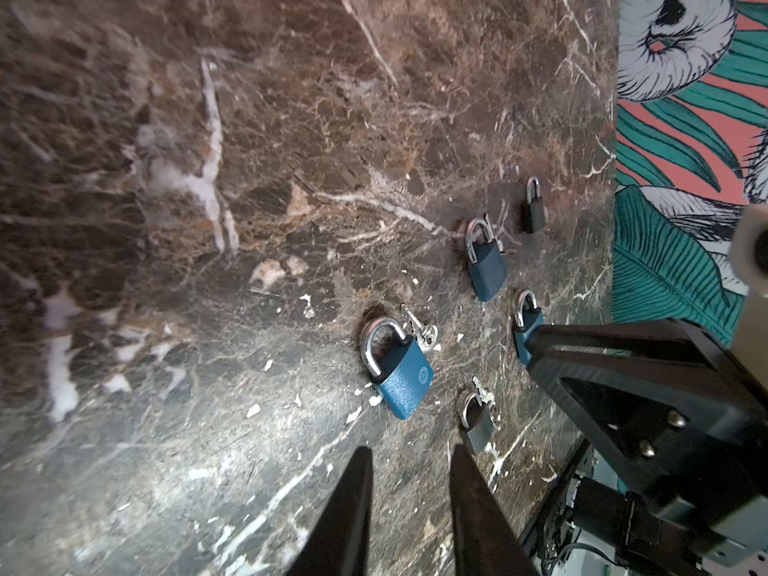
**what's the side-to-side gap from the fingers to the blue lock at x=527, y=317
A. 12.7cm right B. 12.7cm left**
A. 12.7cm right

**how far forward must the claw go to be level with the blue lock at x=527, y=317
A. 21.7cm B. 12.8cm**
A. 21.7cm

**Left or right: which way must the jaws travel to line up with the small black padlock at x=475, y=411?
A. right B. left**
A. right

**How far left or right of the fingertips is the large blue padlock at x=402, y=373?**
0.1cm left.

